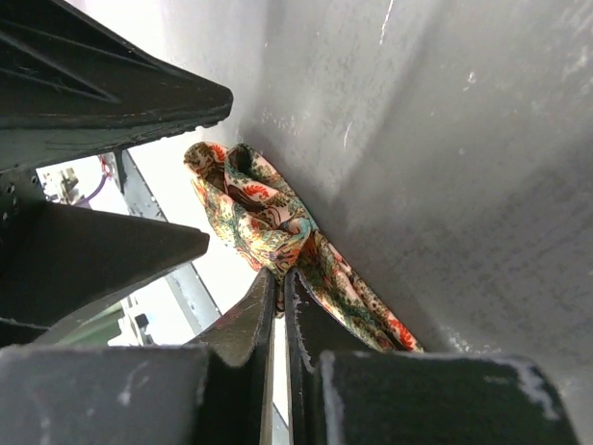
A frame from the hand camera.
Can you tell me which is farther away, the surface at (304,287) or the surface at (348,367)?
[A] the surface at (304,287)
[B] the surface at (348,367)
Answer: A
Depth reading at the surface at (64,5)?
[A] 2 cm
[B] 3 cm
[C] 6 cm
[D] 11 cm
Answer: D
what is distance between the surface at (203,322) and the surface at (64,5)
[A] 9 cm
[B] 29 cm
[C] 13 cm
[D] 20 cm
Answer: B
